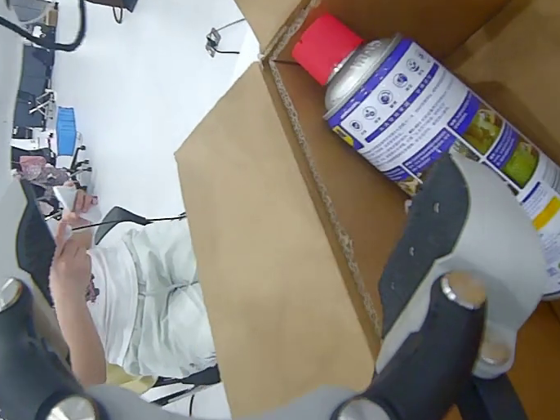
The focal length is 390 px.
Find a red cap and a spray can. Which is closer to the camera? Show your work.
Red cap: at (327, 41), depth ≈ 21.5 cm
Spray can: at (393, 101), depth ≈ 19.3 cm
Depths: 19.3 < 21.5
Answer: spray can
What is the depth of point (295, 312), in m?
0.21
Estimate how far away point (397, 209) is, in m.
0.23
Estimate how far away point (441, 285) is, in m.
0.07
